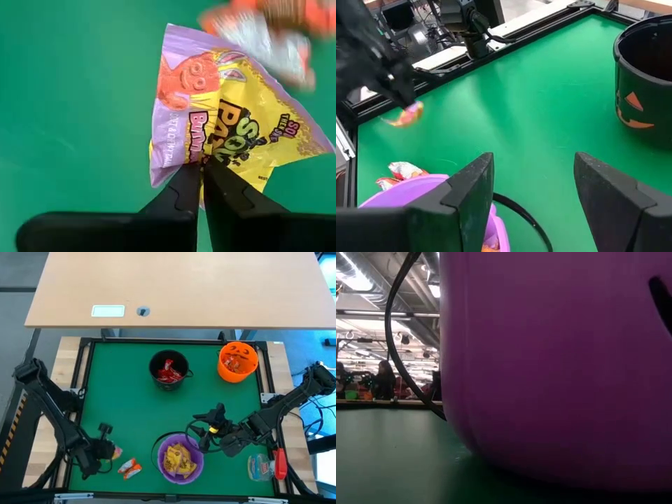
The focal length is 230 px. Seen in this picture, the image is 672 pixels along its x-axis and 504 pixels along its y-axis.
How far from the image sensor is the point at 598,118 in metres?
0.396

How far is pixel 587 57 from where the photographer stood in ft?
1.728

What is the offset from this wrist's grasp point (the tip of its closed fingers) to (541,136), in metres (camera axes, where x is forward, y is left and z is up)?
(0.293, -0.052, 0.000)

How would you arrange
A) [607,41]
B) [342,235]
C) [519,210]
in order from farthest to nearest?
[607,41]
[519,210]
[342,235]

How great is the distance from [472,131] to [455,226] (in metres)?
0.399

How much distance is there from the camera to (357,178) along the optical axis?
448 millimetres

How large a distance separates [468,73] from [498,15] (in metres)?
2.155

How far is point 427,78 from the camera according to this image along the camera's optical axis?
578mm

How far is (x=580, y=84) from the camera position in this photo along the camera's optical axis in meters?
0.468

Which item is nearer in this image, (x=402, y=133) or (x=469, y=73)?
(x=402, y=133)

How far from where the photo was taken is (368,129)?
1.782ft

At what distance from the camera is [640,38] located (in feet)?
1.101

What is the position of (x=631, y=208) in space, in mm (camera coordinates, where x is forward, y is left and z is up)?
(62, -36, -23)

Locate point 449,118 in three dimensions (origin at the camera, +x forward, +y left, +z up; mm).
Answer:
(499, 117, 18)

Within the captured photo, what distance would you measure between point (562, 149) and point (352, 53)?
331mm

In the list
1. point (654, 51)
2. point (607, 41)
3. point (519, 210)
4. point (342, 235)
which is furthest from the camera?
point (607, 41)

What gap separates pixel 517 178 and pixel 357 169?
1.089 ft

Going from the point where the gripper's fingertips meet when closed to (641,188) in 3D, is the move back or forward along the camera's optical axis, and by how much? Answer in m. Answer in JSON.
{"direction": "back", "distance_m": 0.041}

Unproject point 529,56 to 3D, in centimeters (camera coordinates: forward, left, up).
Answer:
(59.0, -6.6, 18.2)

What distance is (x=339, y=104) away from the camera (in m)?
0.519

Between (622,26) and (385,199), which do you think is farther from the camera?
(622,26)

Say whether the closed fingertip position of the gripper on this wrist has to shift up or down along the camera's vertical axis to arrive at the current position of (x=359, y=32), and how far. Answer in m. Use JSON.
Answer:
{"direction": "up", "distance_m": 0.140}

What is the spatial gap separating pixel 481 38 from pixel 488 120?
0.243 meters

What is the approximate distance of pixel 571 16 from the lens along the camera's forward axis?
651 mm

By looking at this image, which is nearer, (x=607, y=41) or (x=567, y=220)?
(x=567, y=220)

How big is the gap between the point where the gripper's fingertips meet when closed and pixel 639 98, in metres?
0.232

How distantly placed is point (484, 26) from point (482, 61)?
9.0 cm
